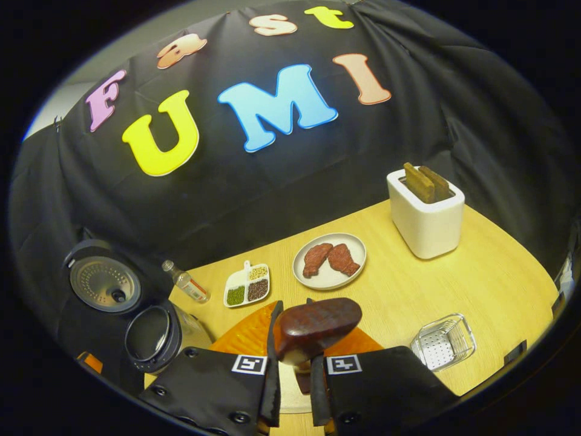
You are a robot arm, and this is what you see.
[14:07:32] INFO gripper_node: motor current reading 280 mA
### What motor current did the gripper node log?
280 mA

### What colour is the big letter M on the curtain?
The letter M is light blue.

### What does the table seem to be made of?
The table looks like it is made of light-coloured wood.

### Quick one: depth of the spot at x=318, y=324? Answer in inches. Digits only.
2.4

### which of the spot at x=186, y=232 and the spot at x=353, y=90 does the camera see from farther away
spot at x=186, y=232

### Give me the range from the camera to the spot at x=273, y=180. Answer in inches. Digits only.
27.4

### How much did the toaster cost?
The photo can't show its price.

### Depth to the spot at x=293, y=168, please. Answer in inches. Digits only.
27.0

